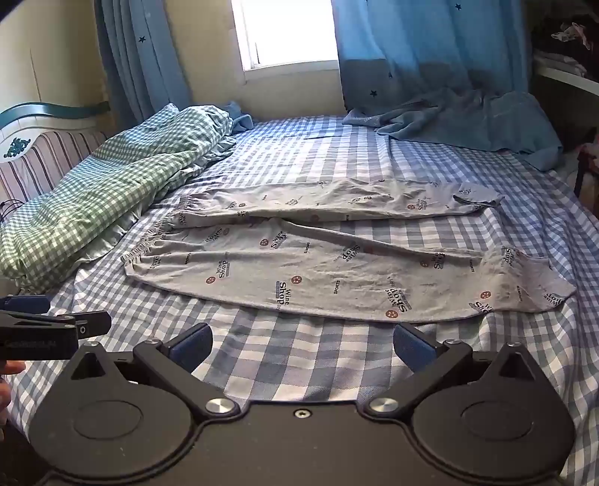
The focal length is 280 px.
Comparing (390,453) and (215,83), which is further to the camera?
(215,83)

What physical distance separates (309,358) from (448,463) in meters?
0.302

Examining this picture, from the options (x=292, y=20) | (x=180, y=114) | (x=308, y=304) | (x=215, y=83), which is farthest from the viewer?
(x=215, y=83)

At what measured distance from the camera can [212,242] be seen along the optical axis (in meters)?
0.535

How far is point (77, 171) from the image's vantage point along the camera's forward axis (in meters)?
0.740

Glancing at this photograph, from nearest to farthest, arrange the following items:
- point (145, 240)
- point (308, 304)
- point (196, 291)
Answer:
point (308, 304), point (196, 291), point (145, 240)

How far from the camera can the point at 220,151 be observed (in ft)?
3.131

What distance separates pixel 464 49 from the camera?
2.813 feet

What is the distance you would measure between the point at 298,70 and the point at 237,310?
3.973 feet

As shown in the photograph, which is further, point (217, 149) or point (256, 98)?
point (256, 98)

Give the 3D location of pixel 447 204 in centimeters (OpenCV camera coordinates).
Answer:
(31.2, -11.6, 54.1)

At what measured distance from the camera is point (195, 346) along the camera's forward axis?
4.38 inches

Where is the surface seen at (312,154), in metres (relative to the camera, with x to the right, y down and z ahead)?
(0.027, -0.325, 0.839)

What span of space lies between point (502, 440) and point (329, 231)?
1.507 feet

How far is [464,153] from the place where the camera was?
2.511 ft

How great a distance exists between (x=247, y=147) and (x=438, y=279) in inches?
33.59

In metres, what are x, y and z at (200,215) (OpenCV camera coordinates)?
(-0.218, -0.091, 0.565)

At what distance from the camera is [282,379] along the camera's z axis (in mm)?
306

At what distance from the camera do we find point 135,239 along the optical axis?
1.969 feet

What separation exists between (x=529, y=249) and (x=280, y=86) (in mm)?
1251

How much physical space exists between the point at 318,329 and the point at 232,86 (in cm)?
133.8

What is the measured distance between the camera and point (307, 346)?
33.9 cm

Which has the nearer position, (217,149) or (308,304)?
(308,304)
